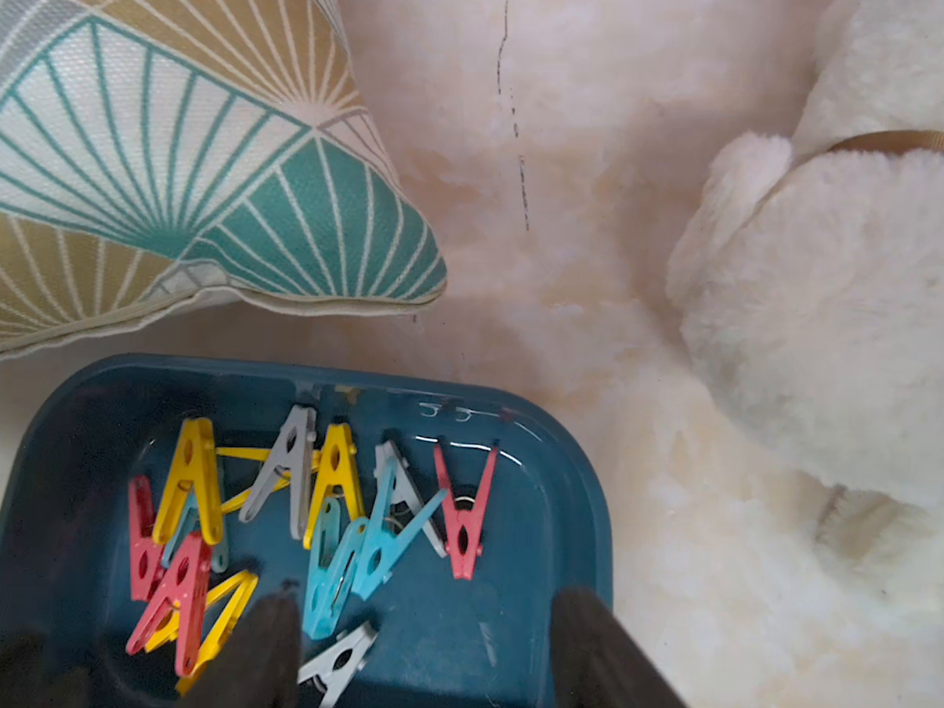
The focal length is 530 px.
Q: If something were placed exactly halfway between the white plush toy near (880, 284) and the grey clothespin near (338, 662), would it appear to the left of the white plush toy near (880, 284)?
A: Yes.
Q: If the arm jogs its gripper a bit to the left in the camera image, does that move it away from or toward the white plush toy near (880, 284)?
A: Away from.
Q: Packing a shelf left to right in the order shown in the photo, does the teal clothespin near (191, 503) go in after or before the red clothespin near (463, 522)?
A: Before.
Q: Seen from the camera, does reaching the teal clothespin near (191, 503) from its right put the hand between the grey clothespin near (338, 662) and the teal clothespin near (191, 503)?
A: Yes.
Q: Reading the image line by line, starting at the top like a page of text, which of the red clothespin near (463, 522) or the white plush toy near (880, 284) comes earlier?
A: The white plush toy.
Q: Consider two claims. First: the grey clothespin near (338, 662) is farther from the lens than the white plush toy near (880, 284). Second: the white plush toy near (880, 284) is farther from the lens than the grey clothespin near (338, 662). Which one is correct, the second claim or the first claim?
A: The first claim.
